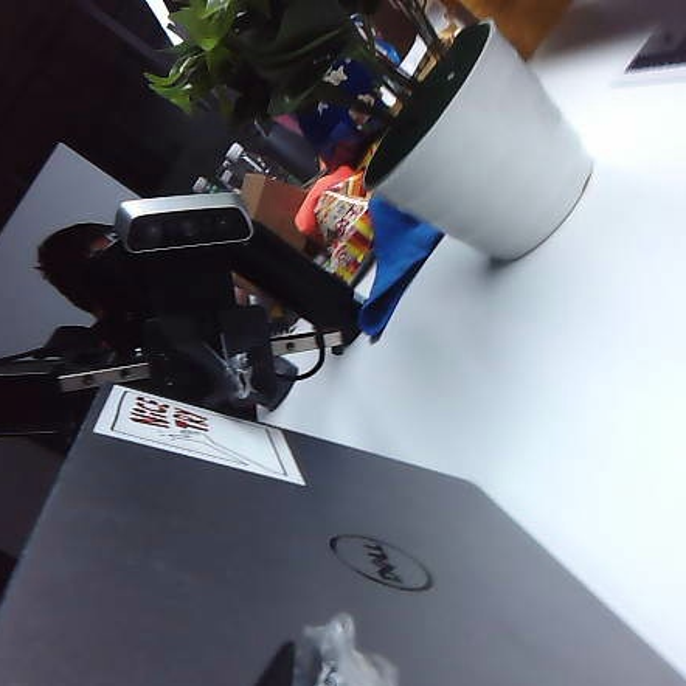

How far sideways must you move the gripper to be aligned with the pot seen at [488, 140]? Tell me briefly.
About 0.076 metres to the right, I think.
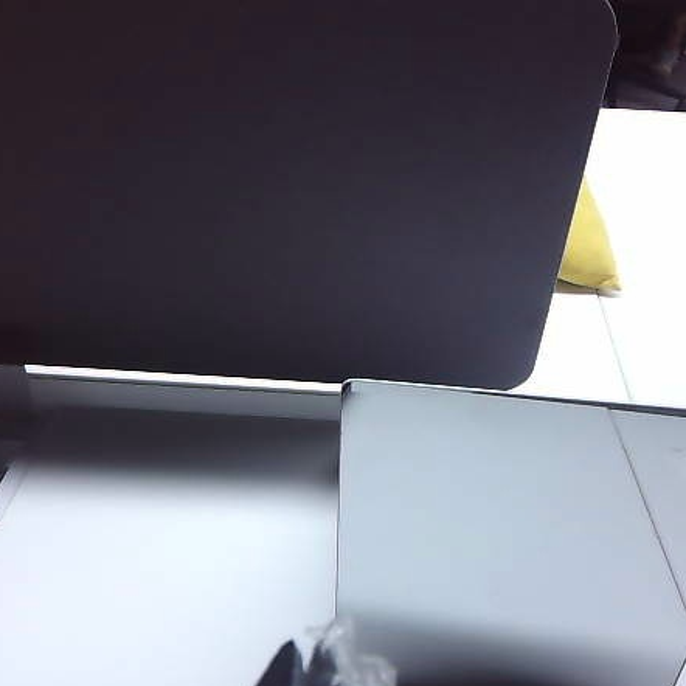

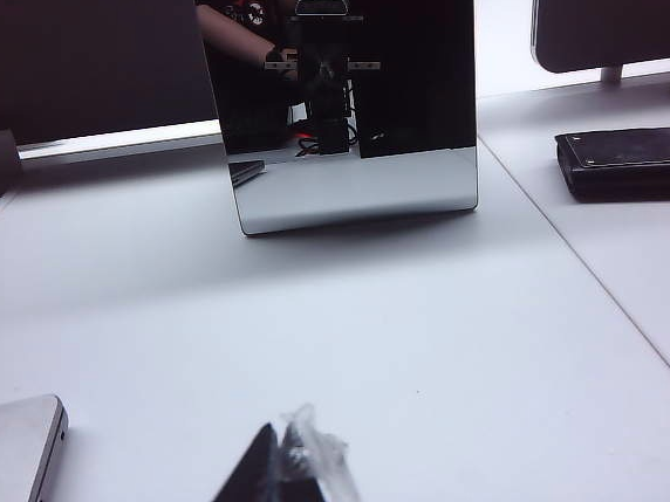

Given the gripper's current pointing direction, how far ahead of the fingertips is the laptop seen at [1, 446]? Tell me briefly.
Roughly 0.097 metres ahead of the tips.
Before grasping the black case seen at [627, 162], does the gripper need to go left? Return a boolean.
false
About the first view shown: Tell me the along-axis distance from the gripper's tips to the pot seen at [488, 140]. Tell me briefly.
Around 0.409 metres to go.
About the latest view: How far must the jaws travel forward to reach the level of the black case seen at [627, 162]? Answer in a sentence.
The black case seen at [627, 162] is 0.329 metres ahead.
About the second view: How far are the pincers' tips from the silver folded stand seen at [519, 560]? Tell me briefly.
Approximately 0.279 metres.
